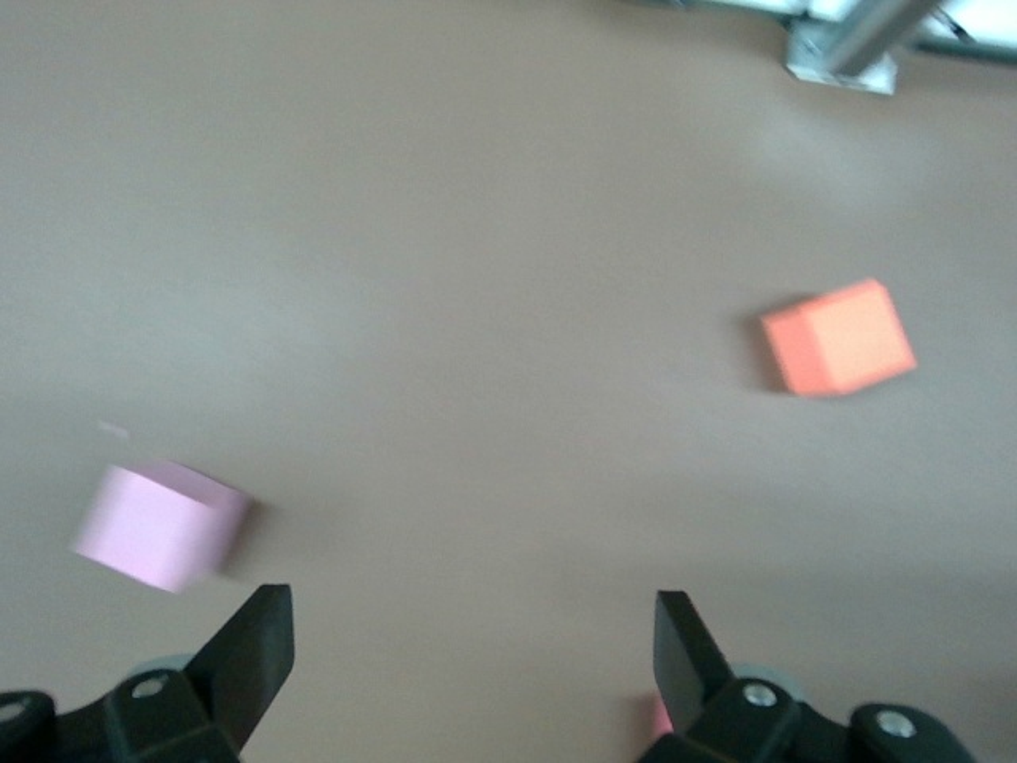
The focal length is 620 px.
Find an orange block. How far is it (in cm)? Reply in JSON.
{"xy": [838, 336], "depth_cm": 42.7}
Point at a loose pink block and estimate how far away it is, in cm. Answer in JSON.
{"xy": [159, 523], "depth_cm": 40.2}
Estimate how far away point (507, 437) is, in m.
0.470
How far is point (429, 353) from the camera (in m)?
0.470
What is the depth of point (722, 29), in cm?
48.7
